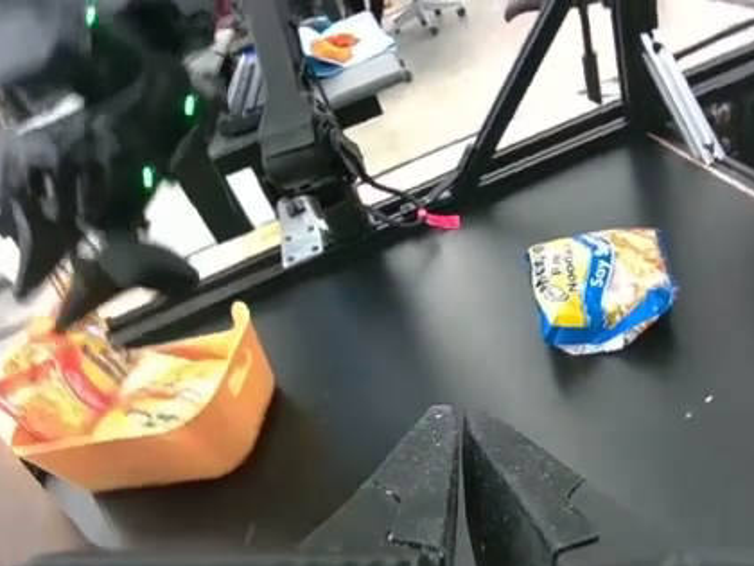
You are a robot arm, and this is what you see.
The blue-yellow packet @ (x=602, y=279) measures four inches across.
